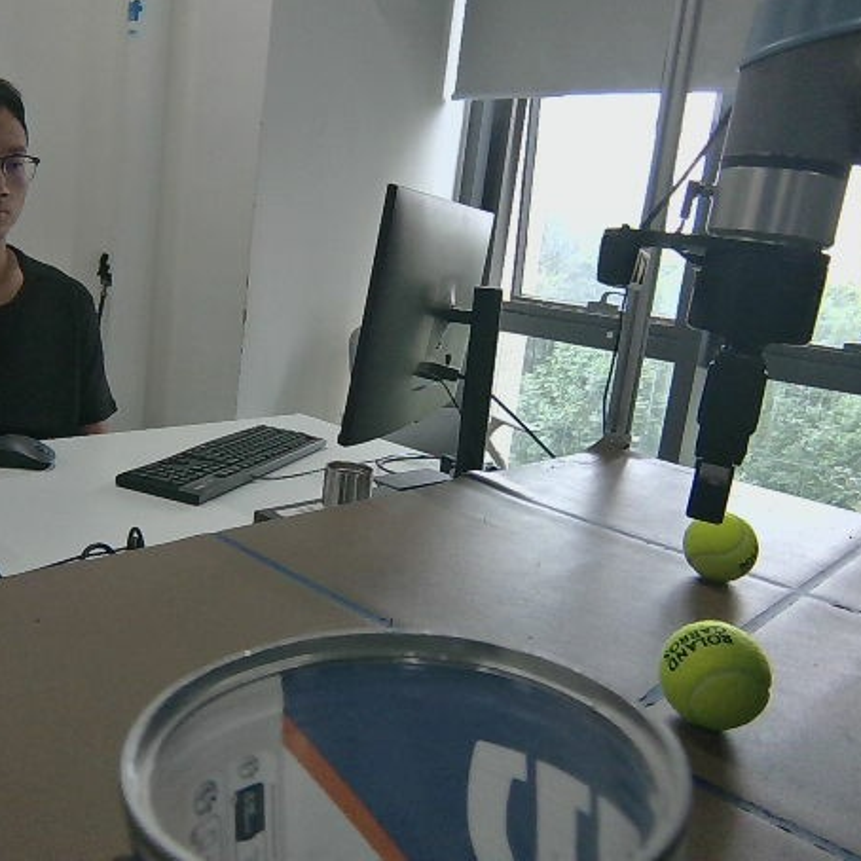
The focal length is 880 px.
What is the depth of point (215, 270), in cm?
258.2
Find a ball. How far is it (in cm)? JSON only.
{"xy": [714, 666], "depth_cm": 55.2}
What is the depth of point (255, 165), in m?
2.44
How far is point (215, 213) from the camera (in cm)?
255.8
